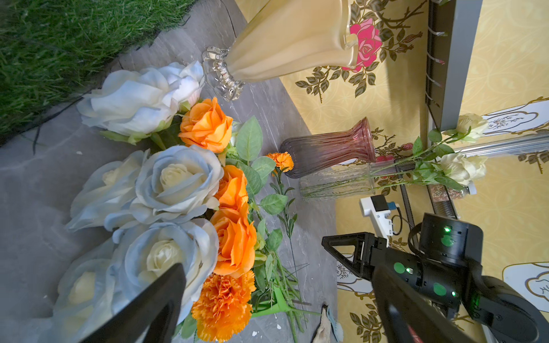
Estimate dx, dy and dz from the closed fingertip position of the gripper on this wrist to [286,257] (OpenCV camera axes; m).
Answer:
(0.025, 0.148, 0.351)

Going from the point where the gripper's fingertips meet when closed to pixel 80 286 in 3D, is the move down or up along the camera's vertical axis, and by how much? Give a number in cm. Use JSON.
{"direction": "down", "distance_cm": 3.4}

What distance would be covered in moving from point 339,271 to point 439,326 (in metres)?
0.836

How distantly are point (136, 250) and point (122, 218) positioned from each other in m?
0.026

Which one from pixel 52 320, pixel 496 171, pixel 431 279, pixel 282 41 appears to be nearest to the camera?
pixel 52 320

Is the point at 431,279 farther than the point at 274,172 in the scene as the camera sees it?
No

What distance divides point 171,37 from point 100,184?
225 millimetres

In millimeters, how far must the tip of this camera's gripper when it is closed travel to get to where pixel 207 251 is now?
86

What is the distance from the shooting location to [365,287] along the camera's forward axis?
72.5 cm

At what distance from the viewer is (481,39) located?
47.4cm

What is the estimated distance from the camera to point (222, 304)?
8.02 inches

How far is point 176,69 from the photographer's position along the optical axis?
208mm

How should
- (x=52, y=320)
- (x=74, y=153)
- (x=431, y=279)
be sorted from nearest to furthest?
(x=52, y=320) < (x=74, y=153) < (x=431, y=279)

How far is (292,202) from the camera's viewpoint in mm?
525

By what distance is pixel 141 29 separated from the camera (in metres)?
0.225

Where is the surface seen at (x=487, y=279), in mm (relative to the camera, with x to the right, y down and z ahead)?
(306, 154, 276)

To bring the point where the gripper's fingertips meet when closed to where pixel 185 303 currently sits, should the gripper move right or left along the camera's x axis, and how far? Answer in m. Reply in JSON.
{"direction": "left", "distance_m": 0.070}

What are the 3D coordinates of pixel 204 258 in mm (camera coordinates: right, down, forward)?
(-58, 71, 157)

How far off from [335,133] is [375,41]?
280 millimetres

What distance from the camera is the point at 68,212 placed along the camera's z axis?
0.162 metres

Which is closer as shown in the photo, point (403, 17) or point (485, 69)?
point (403, 17)

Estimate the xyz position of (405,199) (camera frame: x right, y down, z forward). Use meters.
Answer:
(0.520, 0.122, 0.764)

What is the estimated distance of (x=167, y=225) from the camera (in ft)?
0.511

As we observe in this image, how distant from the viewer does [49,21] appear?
161 mm

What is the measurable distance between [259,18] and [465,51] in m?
0.388

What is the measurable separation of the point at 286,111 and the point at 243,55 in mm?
310

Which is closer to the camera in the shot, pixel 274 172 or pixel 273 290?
pixel 273 290
